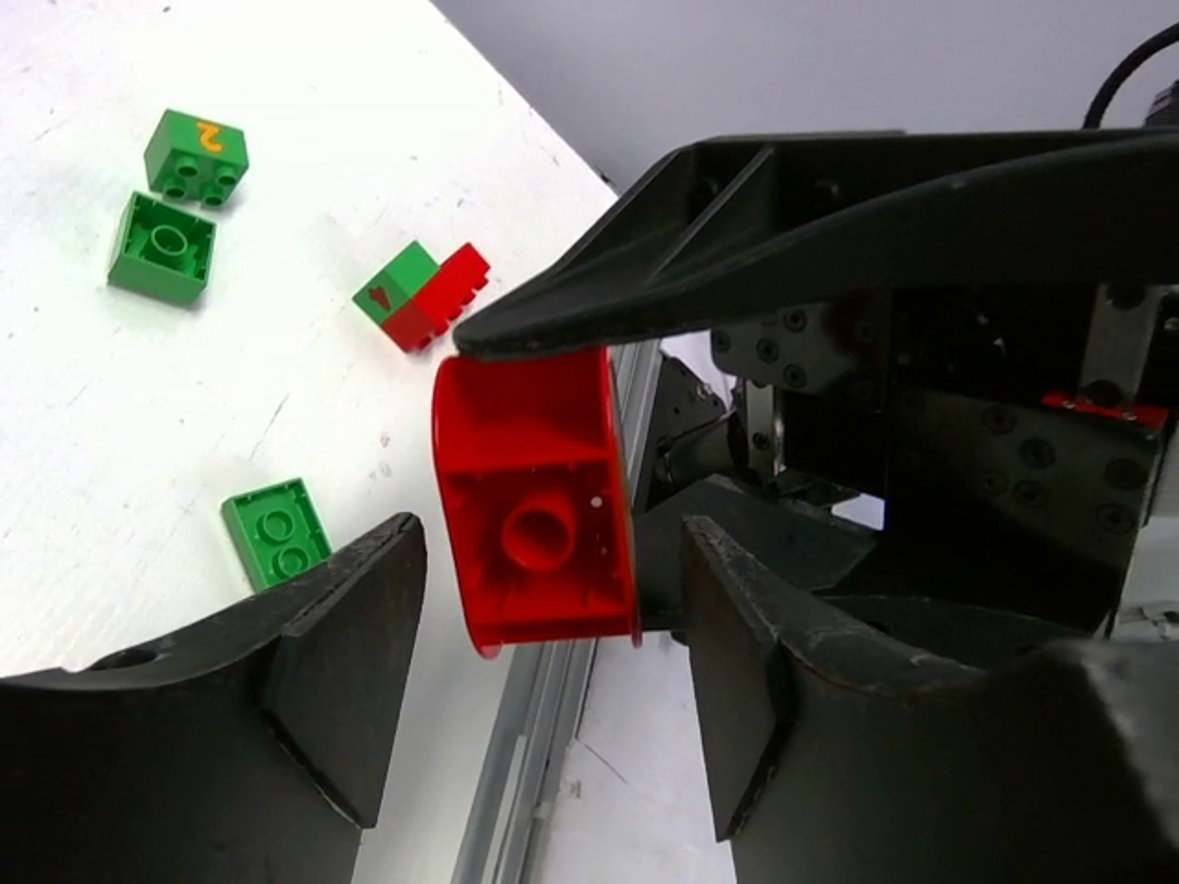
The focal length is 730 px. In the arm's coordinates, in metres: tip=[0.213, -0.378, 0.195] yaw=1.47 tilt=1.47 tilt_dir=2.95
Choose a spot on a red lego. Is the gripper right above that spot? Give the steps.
Red lego: at (525, 437)
Going straight down, the gripper lands at: (549, 530)
Offset right in the image ≈ -0.020 m
Offset up in the image ≈ 0.006 m
Image right, in the arm's axes = (cos(yaw), sin(yaw)) = (cos(1.47), sin(1.47)) = (0.101, 0.995)
Image up, in the arm's axes = (-sin(yaw), cos(yaw)) = (-0.995, 0.101)
Move = offset right × image right + offset up × image up = -0.020 × (0.101, 0.995) + 0.006 × (-0.995, 0.101) = (-0.008, -0.019) m
Goal = tip + move = (0.213, -0.378) + (-0.008, -0.019) = (0.205, -0.397) m
Distance to move = √((-0.008)² + (-0.019)²) = 0.021 m
Lined up (within 0.02 m)? 0.021 ≥ 0.02, so no
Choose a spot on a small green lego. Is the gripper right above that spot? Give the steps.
Small green lego: at (161, 258)
Going straight down, the gripper lands at: (549, 530)
Offset right in the image ≈ -0.070 m
Offset up in the image ≈ 0.149 m
Image right, in the arm's axes = (cos(yaw), sin(yaw)) = (cos(1.47), sin(1.47)) = (0.101, 0.995)
Image up, in the arm's axes = (-sin(yaw), cos(yaw)) = (-0.995, 0.101)
Move = offset right × image right + offset up × image up = -0.070 × (0.101, 0.995) + 0.149 × (-0.995, 0.101) = (-0.155, -0.055) m
Goal = tip + move = (0.213, -0.378) + (-0.155, -0.055) = (0.058, -0.433) m
Distance to move = √((-0.155)² + (-0.055)²) = 0.164 m
Lined up (within 0.02 m)? 0.164 ≥ 0.02, so no
